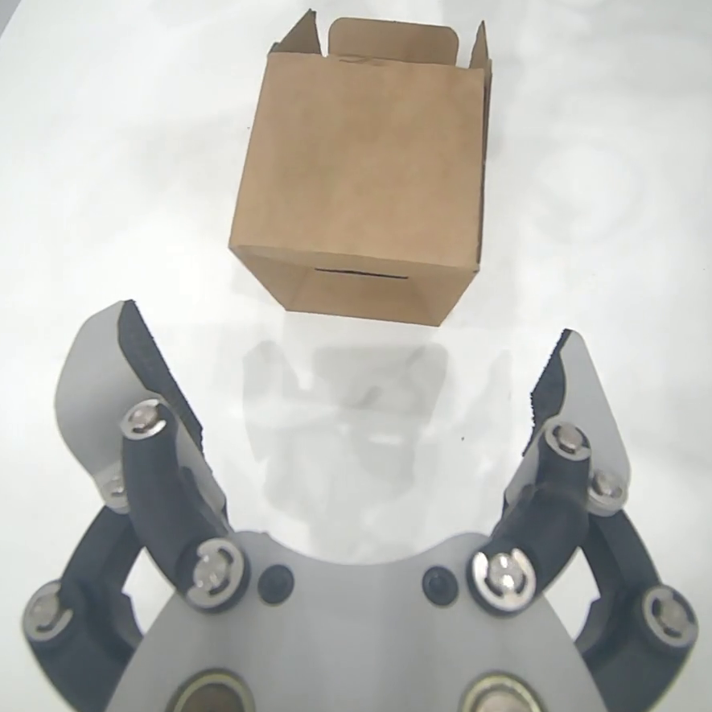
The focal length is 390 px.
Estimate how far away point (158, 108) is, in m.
0.234
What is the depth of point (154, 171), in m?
0.223
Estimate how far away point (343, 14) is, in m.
0.246
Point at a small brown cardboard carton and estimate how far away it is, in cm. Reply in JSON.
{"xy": [358, 208], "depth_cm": 12.7}
